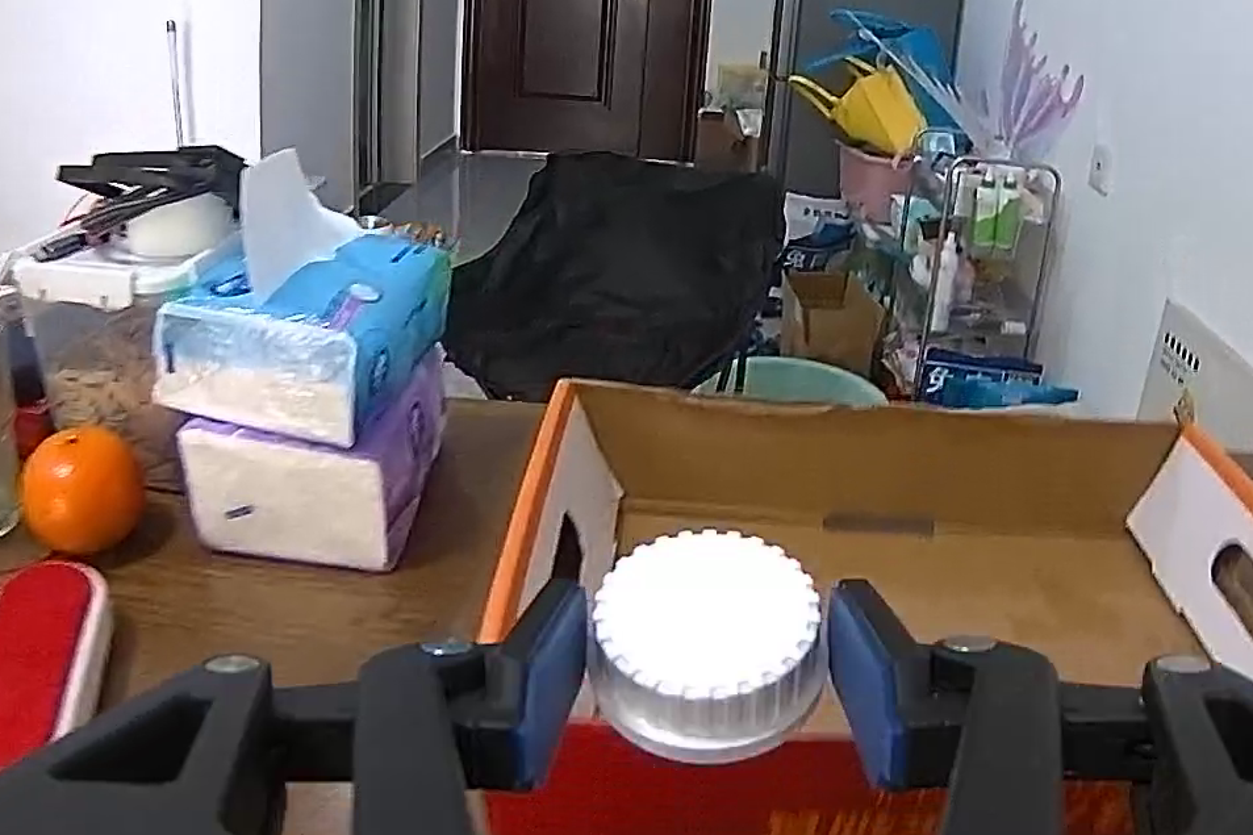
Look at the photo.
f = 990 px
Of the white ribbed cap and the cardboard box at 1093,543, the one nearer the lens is the white ribbed cap.
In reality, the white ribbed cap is 33 millimetres wide.
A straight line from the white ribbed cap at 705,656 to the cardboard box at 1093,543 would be 423 millimetres long.
